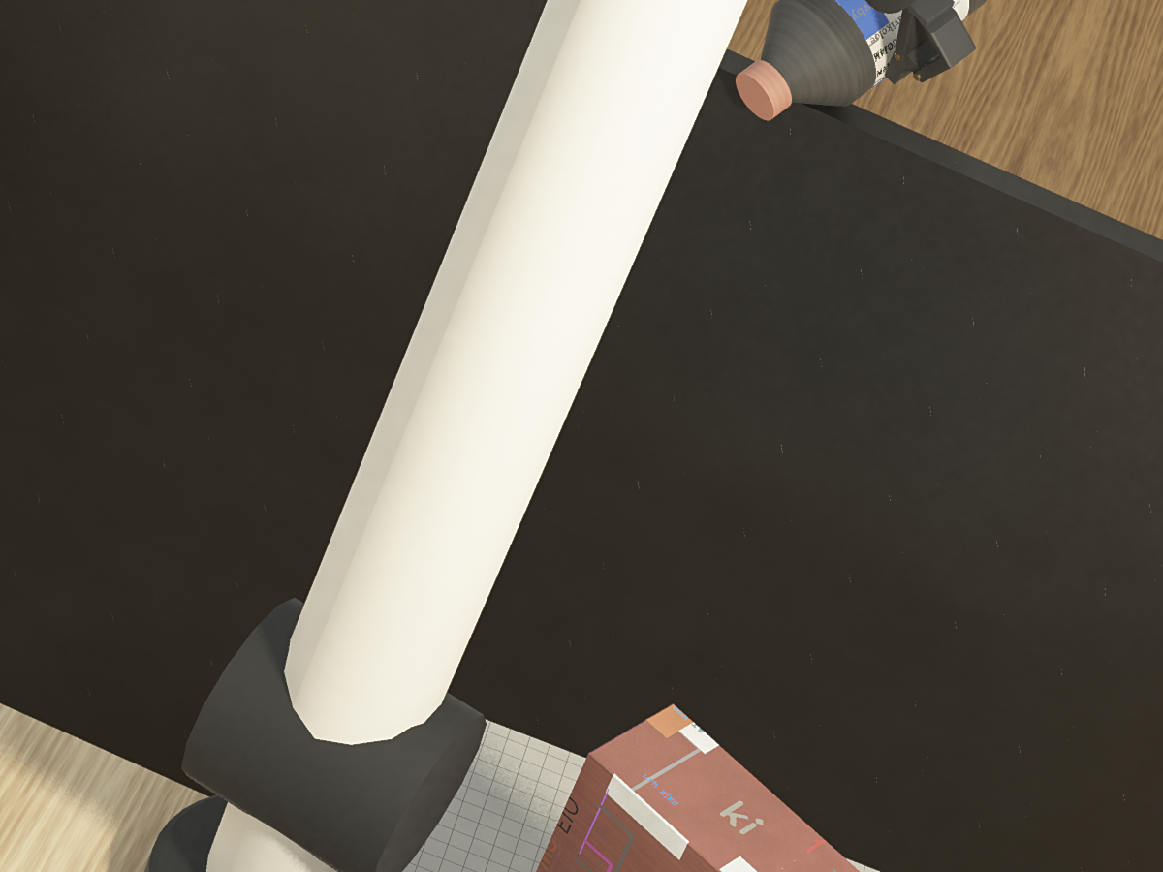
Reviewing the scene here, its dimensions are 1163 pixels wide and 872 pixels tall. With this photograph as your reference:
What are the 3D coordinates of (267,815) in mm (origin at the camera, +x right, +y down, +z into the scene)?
(-154, 185, 2054)

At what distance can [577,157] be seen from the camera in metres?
1.83

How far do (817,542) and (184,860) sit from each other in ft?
1.57

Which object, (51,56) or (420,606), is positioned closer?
(420,606)

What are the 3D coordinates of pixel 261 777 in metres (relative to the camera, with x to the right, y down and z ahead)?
(-0.155, 0.166, 2.039)

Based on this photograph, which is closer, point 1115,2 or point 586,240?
point 586,240

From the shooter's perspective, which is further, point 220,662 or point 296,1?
point 220,662

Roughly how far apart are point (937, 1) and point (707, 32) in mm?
413

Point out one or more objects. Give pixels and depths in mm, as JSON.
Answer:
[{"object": "bottle", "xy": [823, 53], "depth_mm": 2232}]

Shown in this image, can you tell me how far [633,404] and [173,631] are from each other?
375mm

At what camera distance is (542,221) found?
1847 millimetres

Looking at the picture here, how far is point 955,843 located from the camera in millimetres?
2539

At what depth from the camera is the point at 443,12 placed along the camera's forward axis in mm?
2301

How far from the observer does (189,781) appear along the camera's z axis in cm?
268.9

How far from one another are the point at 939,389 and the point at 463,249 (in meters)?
0.54

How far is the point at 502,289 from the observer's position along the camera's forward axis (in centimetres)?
187.0

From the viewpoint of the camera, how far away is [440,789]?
2.07 meters

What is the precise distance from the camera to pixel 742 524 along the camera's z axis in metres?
2.45
